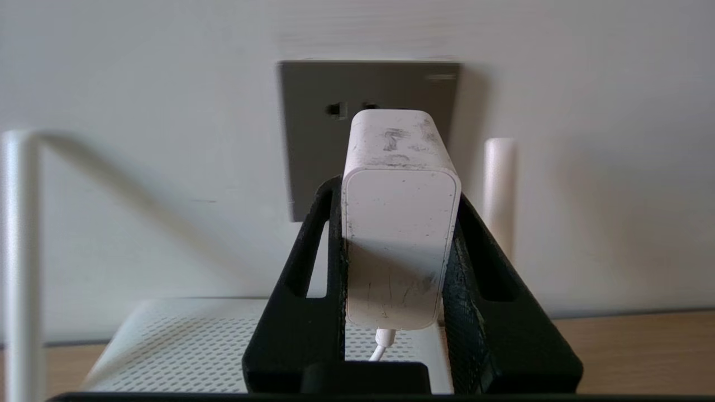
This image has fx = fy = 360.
[INFO] d(the dark grey wall socket located at (313, 140), the white router located at (184, 341)) (centimeters): 15
[INFO] distance from camera to the point at (198, 322) (centimeters): 23
[INFO] viewer distance to the dark grey wall socket located at (313, 140) (centimeters): 19
[INFO] nearer the camera, the white router located at (184, 341) or the adapter located at (399, 223): adapter
[INFO] closest to lens, the point at (162, 147) or the point at (137, 27): point at (137, 27)
[INFO] distance from camera to the point at (265, 374) (centimeters): 6
